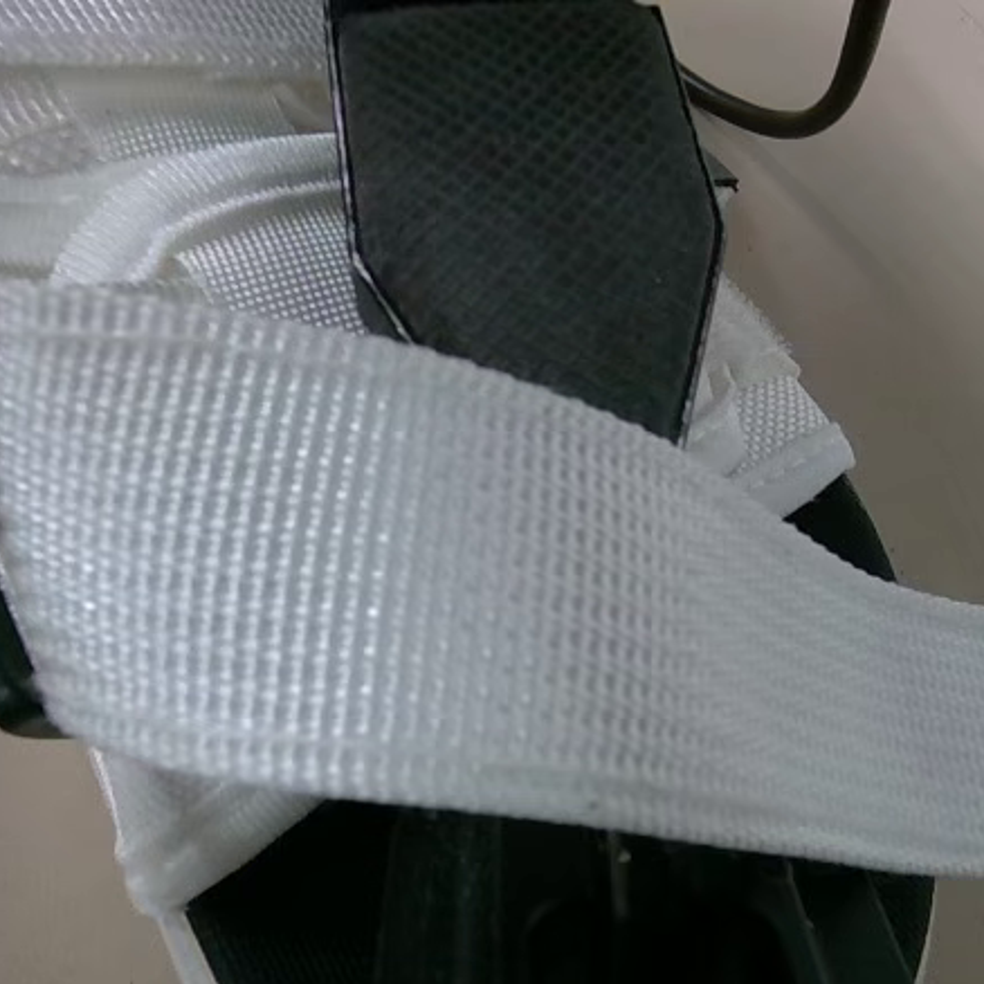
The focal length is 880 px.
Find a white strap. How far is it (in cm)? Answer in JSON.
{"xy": [320, 562], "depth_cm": 5.1}
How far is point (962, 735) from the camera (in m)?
0.07
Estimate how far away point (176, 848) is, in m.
0.07
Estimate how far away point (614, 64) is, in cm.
6.8
